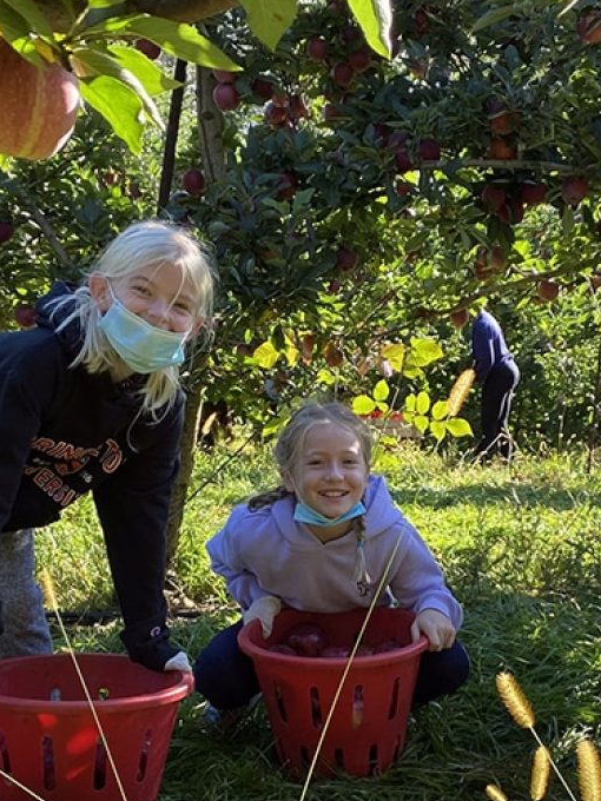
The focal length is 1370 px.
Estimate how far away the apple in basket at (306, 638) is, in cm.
266.2
